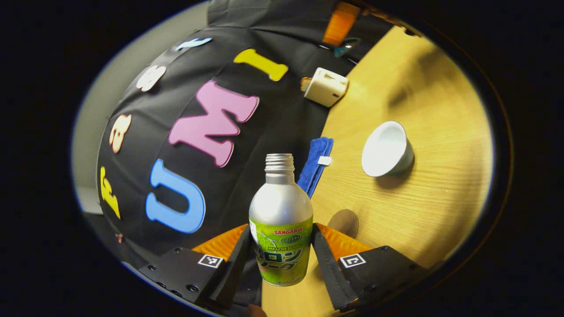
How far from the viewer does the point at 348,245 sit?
81 millimetres

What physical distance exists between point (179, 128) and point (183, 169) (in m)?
0.164

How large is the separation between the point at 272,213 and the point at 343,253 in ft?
0.205

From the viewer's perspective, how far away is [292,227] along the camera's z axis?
98mm

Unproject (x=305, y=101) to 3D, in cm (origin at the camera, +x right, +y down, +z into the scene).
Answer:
(8.3, -28.7, 54.7)

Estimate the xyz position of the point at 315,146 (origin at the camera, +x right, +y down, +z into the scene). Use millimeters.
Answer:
(113, -63, 522)

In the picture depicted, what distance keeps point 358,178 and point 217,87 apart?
0.561m

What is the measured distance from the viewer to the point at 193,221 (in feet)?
1.222

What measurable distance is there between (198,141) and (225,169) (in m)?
0.141

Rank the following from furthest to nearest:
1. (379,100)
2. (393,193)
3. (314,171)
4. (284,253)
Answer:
(314,171), (379,100), (393,193), (284,253)

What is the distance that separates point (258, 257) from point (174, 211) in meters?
0.444

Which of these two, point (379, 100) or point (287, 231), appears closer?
point (287, 231)

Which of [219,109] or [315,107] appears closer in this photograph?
[219,109]

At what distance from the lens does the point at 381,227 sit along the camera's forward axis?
5.15 inches

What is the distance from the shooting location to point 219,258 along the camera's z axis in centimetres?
6.2

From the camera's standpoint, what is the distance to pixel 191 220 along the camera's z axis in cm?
37.1

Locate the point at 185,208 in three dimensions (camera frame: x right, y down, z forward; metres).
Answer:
(-0.336, 0.180, 0.368)

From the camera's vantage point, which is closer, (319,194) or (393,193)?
(393,193)

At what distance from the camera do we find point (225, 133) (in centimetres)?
43.6

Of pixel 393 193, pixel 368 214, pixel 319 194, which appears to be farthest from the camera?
pixel 319 194

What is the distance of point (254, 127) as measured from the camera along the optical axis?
47.1cm

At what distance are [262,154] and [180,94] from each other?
1.426ft

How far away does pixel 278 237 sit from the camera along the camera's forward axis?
0.096 metres
